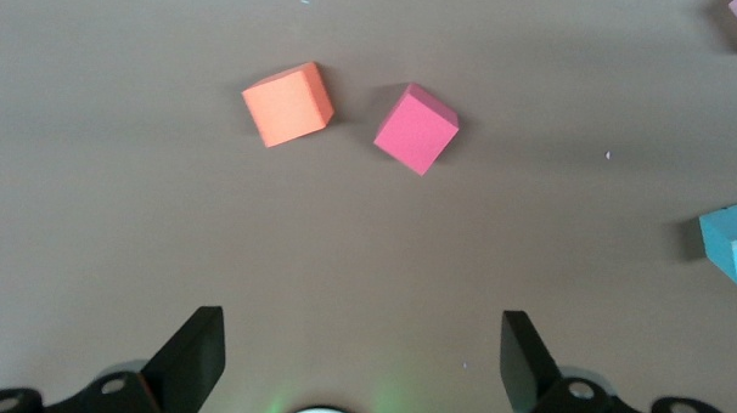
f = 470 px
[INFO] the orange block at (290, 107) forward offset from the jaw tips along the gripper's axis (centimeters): 29.6
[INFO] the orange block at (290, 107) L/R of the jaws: left
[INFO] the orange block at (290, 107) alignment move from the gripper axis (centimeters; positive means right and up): [-8.9, 8.3]
